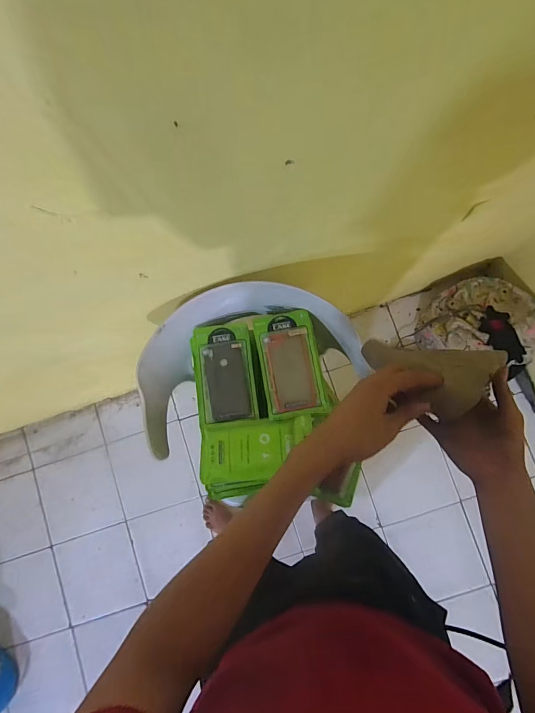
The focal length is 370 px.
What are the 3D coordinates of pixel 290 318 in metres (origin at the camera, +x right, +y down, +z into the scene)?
(0.048, -0.075, 0.741)

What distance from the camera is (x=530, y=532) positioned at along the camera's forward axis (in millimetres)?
363

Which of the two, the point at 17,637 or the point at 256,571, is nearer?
the point at 256,571

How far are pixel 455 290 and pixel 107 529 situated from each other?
4.854ft

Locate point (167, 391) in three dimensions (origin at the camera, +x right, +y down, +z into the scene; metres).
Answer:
(-0.207, 0.074, 0.790)

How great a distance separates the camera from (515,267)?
1116 millimetres

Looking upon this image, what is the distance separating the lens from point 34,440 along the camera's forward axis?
4.795 ft

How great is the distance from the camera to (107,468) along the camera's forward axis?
4.631 ft

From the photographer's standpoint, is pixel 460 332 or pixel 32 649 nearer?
pixel 460 332

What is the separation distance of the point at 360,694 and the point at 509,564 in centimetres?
19.9

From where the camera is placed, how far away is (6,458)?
4.801 feet

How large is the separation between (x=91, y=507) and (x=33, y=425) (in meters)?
0.389

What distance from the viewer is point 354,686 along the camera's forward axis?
0.317 metres

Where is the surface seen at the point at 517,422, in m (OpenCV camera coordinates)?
(0.280, 0.074, 0.395)

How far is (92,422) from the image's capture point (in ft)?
4.743

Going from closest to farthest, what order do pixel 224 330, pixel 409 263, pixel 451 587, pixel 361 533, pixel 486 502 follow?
pixel 486 502
pixel 224 330
pixel 361 533
pixel 409 263
pixel 451 587

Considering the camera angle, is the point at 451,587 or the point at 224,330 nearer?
the point at 224,330

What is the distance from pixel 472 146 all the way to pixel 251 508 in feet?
1.993

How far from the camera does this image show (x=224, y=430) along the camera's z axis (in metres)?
0.699

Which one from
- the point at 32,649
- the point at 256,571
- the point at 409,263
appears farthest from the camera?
the point at 32,649

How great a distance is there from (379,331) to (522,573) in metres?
1.059

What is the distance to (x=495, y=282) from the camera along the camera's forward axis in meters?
1.147

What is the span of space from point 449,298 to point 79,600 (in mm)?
1660
